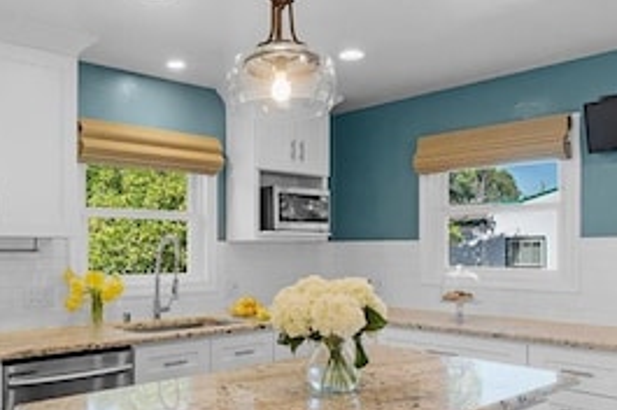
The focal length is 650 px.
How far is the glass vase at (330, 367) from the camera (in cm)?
192.7
